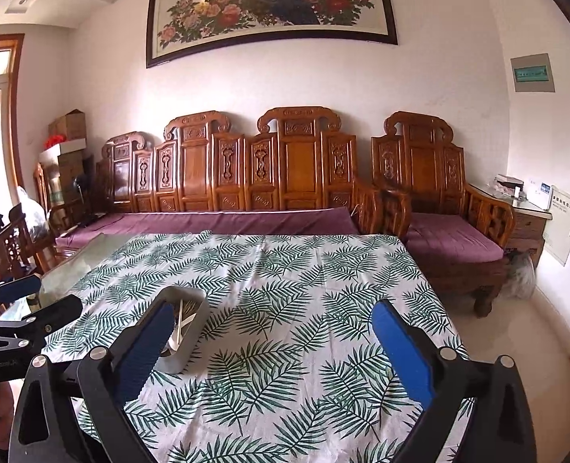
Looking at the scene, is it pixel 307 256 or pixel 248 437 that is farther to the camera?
pixel 307 256

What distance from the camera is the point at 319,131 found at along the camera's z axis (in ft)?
4.606

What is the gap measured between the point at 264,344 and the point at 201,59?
69.12 inches

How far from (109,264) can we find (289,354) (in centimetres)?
72.3

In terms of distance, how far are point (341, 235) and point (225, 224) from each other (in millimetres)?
692

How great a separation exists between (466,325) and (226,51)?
2.145 metres

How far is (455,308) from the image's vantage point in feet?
3.192

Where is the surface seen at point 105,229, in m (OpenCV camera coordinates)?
(-1.223, -0.020, 1.339)

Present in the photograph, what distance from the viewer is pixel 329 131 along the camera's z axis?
4.579ft

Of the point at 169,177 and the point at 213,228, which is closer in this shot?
the point at 213,228

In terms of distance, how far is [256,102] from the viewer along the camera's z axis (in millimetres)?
1417

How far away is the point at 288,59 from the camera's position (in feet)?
4.219

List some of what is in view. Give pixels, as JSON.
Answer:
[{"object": "tin", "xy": [191, 322]}]

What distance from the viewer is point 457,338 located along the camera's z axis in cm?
39.3

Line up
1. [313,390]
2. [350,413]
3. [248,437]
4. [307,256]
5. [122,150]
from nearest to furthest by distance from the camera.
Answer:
[248,437]
[350,413]
[313,390]
[307,256]
[122,150]

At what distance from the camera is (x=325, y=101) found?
4.497 feet

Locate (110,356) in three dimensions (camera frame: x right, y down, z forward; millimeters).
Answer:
(-62, 45, 61)

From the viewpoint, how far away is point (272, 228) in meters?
1.232
